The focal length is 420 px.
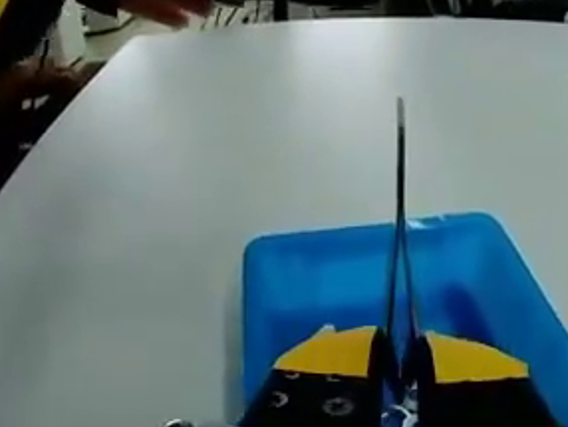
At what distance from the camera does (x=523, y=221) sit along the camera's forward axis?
252 millimetres

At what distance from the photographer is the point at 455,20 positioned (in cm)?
66.2

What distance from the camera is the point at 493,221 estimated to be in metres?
0.18

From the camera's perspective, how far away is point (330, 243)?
0.20m

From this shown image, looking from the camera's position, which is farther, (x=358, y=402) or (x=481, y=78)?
(x=481, y=78)

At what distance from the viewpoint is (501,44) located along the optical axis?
0.54m

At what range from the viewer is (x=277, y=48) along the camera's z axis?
0.57 meters

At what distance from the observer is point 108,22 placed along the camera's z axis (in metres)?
3.69

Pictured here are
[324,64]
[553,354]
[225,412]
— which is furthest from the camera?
[324,64]

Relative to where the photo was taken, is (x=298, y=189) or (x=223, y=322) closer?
(x=223, y=322)

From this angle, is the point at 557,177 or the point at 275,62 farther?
the point at 275,62

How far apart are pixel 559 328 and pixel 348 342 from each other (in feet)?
0.30

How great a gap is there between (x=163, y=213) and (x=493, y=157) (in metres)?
0.27

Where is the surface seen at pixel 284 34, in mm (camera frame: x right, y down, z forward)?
(-8, -281, 629)

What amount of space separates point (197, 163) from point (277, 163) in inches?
2.71

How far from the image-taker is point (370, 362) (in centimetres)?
9.5

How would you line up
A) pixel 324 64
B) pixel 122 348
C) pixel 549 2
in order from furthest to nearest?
pixel 549 2, pixel 324 64, pixel 122 348

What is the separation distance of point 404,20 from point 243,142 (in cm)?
46.7

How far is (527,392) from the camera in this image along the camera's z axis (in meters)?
0.07

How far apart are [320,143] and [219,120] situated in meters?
0.12

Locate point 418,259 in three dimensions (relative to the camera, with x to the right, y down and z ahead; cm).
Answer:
(6.6, 2.4, 20.3)

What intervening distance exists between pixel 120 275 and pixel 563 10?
6.991 feet

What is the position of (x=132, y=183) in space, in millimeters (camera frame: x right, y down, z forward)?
(-129, -20, 336)
